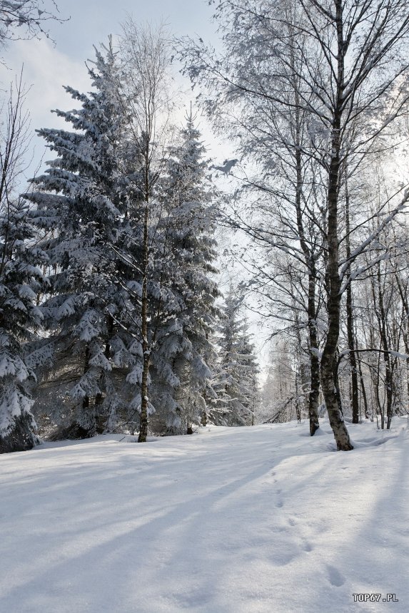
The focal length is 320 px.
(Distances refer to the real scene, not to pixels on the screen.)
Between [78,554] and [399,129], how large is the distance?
7.14m

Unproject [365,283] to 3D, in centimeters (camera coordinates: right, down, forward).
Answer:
(635, -91, 1273)

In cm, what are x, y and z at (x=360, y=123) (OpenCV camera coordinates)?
(272, -320, 566)

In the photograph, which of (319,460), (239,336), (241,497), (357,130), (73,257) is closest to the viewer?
(241,497)

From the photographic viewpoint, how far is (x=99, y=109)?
12.0 metres

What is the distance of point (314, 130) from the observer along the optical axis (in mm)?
5254

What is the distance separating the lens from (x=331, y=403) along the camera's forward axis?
556 centimetres

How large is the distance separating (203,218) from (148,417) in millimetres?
9319

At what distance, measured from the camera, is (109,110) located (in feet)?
39.8

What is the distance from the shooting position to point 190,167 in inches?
470

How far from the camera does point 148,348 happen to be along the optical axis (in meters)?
8.38

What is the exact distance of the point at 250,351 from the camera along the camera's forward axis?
1156 inches

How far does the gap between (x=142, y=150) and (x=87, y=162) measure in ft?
12.5

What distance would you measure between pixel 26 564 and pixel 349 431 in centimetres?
911

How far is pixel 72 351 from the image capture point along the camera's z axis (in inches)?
452

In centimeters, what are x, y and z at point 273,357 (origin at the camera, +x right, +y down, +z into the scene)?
(406, 302, 1912)

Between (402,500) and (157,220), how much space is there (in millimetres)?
10570

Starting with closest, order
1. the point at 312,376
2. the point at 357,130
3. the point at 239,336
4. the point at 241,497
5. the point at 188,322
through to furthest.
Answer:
the point at 241,497, the point at 357,130, the point at 312,376, the point at 188,322, the point at 239,336

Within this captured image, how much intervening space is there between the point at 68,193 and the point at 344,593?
1233 centimetres

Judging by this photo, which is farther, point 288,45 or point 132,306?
point 132,306

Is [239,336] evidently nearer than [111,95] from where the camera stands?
No

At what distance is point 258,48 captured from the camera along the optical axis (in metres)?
5.27

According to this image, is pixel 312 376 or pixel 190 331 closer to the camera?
pixel 312 376
